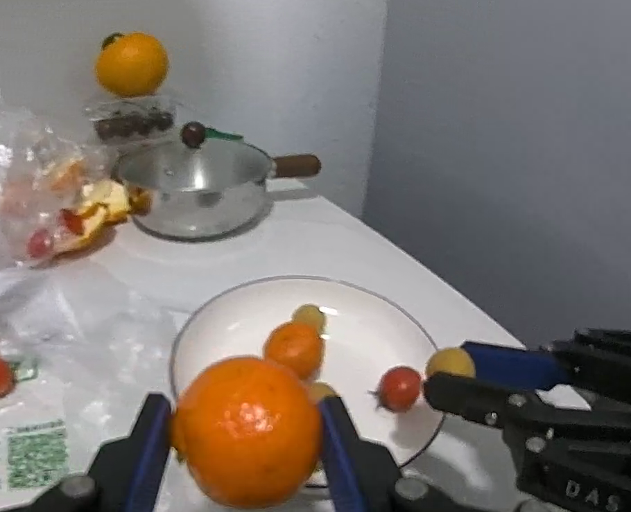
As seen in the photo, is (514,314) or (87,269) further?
(514,314)

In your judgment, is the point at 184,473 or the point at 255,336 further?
the point at 255,336

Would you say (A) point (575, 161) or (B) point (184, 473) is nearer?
(B) point (184, 473)

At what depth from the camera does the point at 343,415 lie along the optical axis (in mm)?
107

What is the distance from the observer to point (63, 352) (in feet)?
0.844

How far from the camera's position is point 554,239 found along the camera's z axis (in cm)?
49.9

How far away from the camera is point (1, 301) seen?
9.91 inches

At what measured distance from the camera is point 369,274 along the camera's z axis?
41.0 cm

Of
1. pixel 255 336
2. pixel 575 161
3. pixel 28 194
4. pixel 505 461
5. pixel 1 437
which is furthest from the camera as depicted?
pixel 575 161

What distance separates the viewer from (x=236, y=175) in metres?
0.478

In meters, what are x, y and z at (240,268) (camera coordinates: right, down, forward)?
(-0.069, 0.011, 0.392)

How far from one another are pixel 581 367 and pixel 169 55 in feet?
2.194

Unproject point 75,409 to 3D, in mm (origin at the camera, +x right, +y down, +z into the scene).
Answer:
(-150, 96, 225)

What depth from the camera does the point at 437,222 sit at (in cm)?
62.4

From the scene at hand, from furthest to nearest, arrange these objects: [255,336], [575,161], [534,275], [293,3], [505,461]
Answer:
[293,3]
[534,275]
[575,161]
[255,336]
[505,461]

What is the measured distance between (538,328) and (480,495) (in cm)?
38.7

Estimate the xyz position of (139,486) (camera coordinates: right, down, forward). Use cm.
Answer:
(-3.5, 4.7, 7.3)

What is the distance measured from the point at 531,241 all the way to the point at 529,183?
76mm

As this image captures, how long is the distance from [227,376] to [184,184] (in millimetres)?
391

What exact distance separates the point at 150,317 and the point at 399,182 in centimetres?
47.5

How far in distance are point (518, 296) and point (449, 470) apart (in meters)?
0.389

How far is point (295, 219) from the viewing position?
48.8 cm

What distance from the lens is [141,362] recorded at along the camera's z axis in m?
0.256
